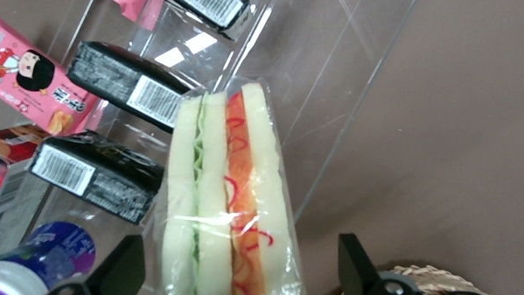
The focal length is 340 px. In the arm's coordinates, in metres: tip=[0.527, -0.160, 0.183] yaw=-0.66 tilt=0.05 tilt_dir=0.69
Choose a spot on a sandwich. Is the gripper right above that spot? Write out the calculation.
Sandwich: pixel (231, 275)
Going straight down, the gripper lands at: (244, 238)
Error right in the image: about -0.004 m
Error up in the image: about 0.000 m
Image right, in the arm's axes = (cos(yaw), sin(yaw)) = (cos(-0.66), sin(-0.66)) = (0.790, -0.613)
Image up, in the arm's axes = (-sin(yaw), cos(yaw)) = (0.613, 0.790)
Move = error right * image right + error up * image up = -0.004 * (0.790, -0.613) + 0.000 * (0.613, 0.790) = (-0.003, 0.002) m
New position = tip + move = (0.527, -0.160) + (-0.003, 0.002) = (0.524, -0.158) m
Distance to move = sqrt((-0.003)^2 + 0.002^2) = 0.004 m
Lined up (within 0.02 m)? 0.004 < 0.02, so yes
